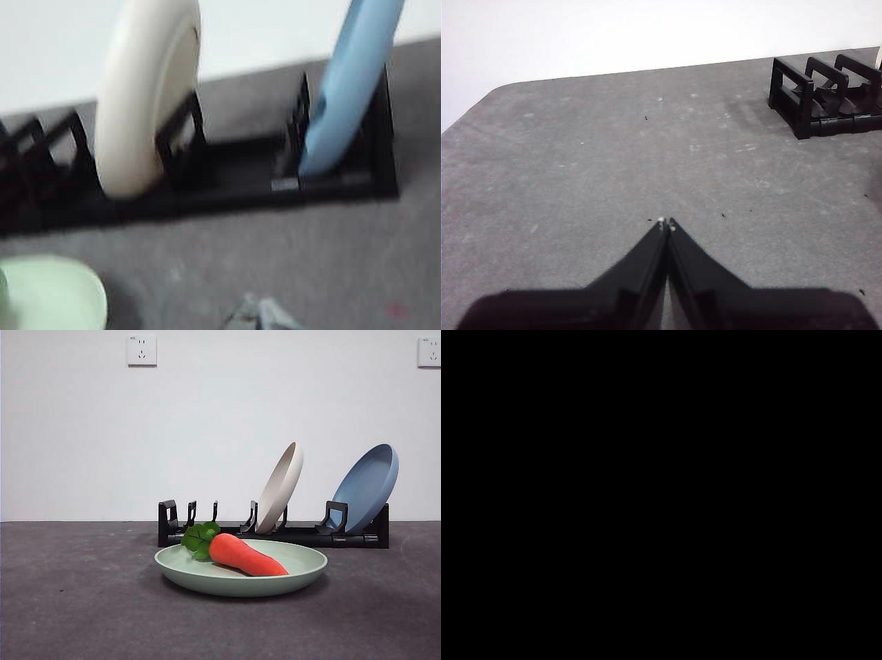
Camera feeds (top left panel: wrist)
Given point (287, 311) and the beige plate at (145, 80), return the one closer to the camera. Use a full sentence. Looking at point (287, 311) and the beige plate at (145, 80), what sits nearer the lens is point (287, 311).
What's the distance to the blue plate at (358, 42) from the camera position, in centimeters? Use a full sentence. The range from the camera to the blue plate at (358, 42) is 34.7 cm.
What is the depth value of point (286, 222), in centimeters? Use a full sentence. The distance between the camera and point (286, 222) comes out to 40.7 cm.
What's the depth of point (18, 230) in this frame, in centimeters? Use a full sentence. Seen from the camera, point (18, 230) lies at a depth of 50.0 cm.
